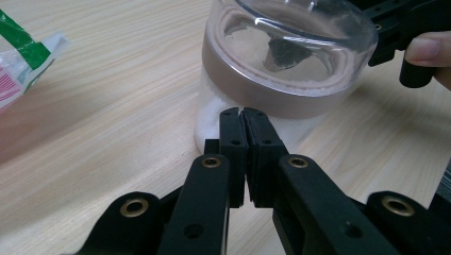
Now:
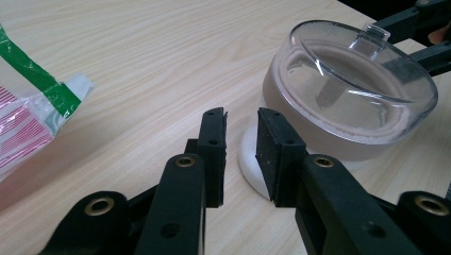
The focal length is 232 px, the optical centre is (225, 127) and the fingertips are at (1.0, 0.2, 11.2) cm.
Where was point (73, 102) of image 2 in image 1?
[47, 58]
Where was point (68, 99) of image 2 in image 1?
[41, 54]
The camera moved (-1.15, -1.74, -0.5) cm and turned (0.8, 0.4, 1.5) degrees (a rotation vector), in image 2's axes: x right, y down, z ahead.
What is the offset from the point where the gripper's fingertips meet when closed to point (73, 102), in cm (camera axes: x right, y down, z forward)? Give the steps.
Same point in image 1: (47, 58)
Lens distortion: small
Without the rotation = (47, 58) rotated by (-0.8, -0.4, -1.5) degrees = (43, 66)
Parallax in y = 66 - 102 = -36 px
Pixels from centre = 66 - 127 = -61 px
Depth = (focal length * move down - pixels from centre * move ahead) / parallax = (232 * (-1.74) - (-61) * (-0.5)) / (-36) = (-403.68 - 30.5) / (-36) = -434.18 / (-36) = 12.1 cm
Right of the camera = (x - centre x) * depth / focal length = (73 - 225) * 12.1 / 232 = -7.9 cm
Down from the camera = (y - centre y) * depth / focal length = (102 - 127) * 12.1 / 232 = -1.3 cm
Offset = (right, down, depth) - fingertips = (-7.9, -1.3, 12.1) - (1.0, 0.2, 11.2) = (-8.9, -1.5, 0.9) cm
Between the fingers? no
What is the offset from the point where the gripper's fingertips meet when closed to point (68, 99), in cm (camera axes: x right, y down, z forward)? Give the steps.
Same point in image 1: (41, 54)
Lens distortion: small
Without the rotation = (41, 54) rotated by (-0.8, -0.4, -1.5) degrees = (37, 62)
Parallax in y = 62 - 99 = -37 px
Pixels from centre = 62 - 127 = -65 px
Depth = (focal length * move down - pixels from centre * move ahead) / parallax = (232 * (-1.74) - (-65) * (-0.5)) / (-37) = (-403.68 - 32.5) / (-37) = -436.18 / (-37) = 11.8 cm
Right of the camera = (x - centre x) * depth / focal length = (68 - 225) * 11.8 / 232 = -8.0 cm
Down from the camera = (y - centre y) * depth / focal length = (99 - 127) * 11.8 / 232 = -1.4 cm
Offset = (right, down, depth) - fingertips = (-8.0, -1.4, 11.8) - (1.0, 0.2, 11.2) = (-9.0, -1.6, 0.6) cm
Between the fingers? no
